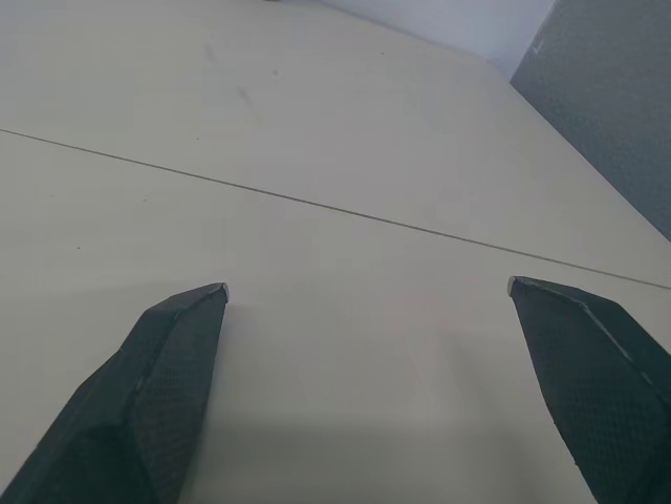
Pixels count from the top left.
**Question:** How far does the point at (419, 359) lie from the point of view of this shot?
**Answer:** 4.9 inches.

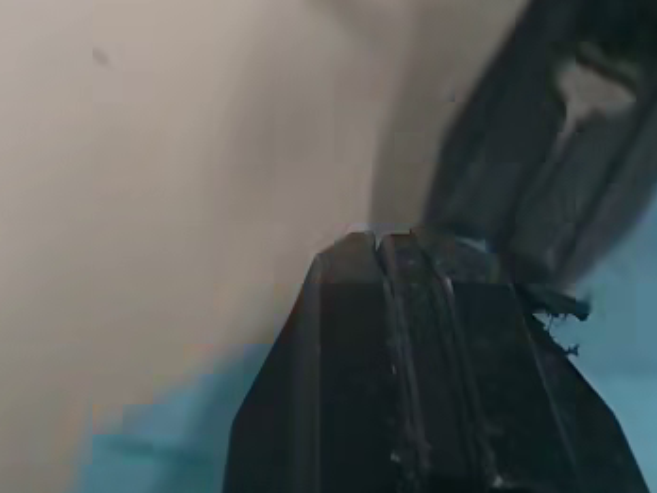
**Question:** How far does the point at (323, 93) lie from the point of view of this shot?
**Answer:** 6.5 inches.

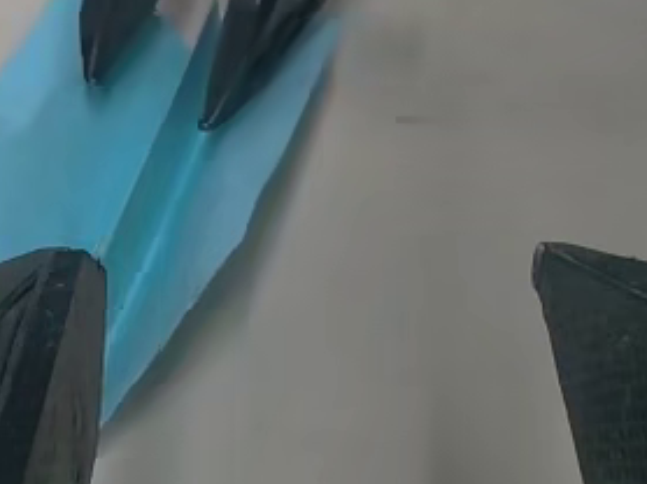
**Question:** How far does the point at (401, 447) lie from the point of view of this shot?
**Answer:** 7.2 inches.

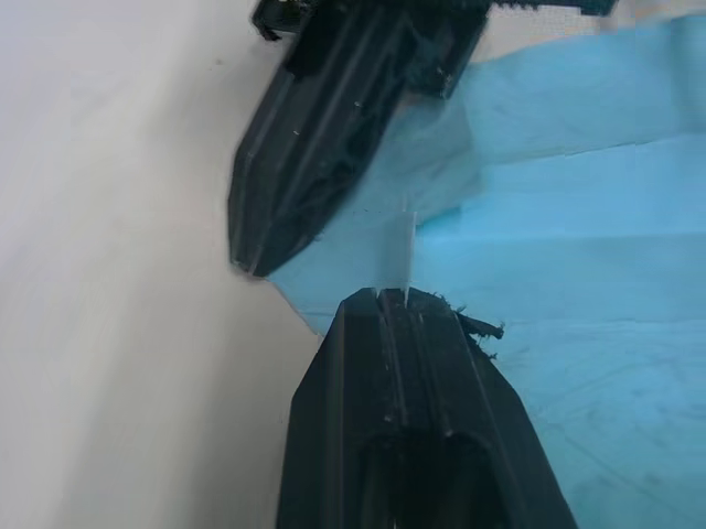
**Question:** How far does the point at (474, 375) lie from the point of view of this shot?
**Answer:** 2.5 inches.

